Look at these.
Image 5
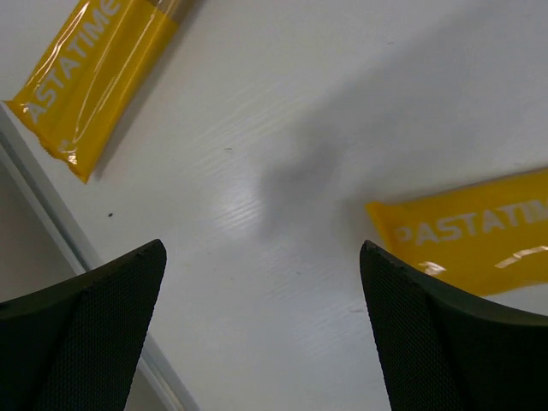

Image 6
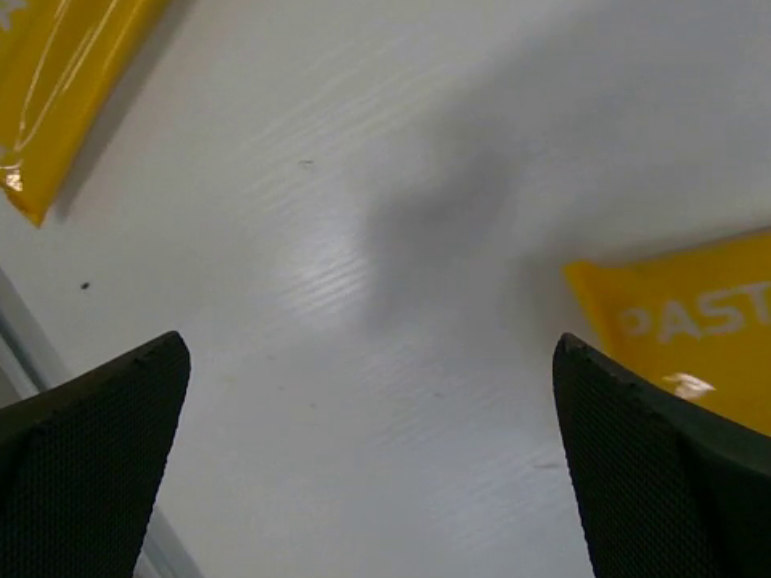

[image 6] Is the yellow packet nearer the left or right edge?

left

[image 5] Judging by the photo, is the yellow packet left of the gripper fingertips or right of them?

left

